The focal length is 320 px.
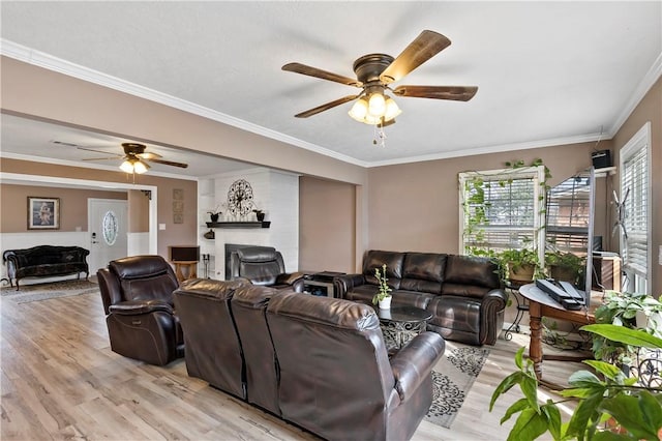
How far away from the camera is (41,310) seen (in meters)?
5.18

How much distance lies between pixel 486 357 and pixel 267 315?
103 inches

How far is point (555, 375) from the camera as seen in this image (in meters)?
3.00

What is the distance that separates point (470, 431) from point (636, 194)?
8.19ft

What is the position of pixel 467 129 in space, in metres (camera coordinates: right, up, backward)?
(1.58, 1.05, -3.72)

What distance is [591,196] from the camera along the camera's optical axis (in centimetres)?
243

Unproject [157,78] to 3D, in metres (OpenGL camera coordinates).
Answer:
(-1.33, 1.09, -2.46)

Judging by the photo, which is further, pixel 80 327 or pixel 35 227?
pixel 35 227

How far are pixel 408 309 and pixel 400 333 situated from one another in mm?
275

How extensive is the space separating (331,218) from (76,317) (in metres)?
4.30

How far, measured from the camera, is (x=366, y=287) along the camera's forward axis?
4691 millimetres

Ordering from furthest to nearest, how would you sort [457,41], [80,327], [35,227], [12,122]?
[35,227]
[80,327]
[12,122]
[457,41]

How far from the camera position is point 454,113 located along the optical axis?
3170 mm

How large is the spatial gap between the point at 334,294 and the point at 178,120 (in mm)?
3030

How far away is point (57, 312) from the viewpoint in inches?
199

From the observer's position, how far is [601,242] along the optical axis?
3695 millimetres

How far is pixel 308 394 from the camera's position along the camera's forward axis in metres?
1.98

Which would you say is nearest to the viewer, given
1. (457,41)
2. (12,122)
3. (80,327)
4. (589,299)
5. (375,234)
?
(457,41)

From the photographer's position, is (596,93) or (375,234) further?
(375,234)

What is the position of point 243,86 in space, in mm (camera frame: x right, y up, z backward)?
(-709, 1086, -2604)

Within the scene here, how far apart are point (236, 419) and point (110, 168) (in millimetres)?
5743

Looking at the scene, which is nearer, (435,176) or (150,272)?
(150,272)

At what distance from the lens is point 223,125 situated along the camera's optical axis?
3.30 meters
